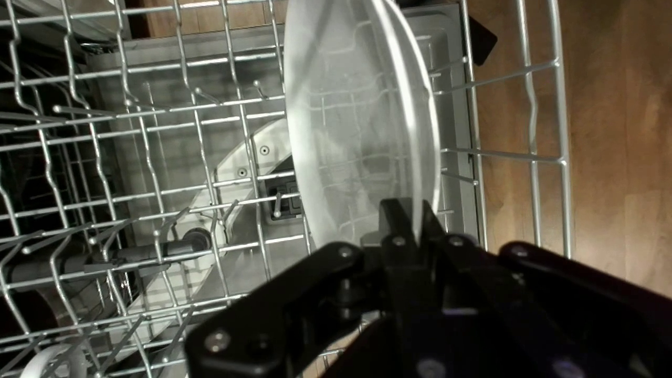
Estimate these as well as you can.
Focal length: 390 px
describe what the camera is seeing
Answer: A black gripper holds a clear, curved item over the wire racks of what looks like an open dishwasher, with a brown wood-look floor to the right.
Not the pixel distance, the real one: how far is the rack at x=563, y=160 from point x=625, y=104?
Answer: around 995 mm
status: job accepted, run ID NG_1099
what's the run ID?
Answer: The run ID is NG_1099.
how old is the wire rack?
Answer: Can't tell the rack's age from a photo.
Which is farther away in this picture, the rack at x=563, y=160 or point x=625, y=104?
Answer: point x=625, y=104
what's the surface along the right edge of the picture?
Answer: brown wood-look floor
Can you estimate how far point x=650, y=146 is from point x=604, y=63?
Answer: around 256 mm
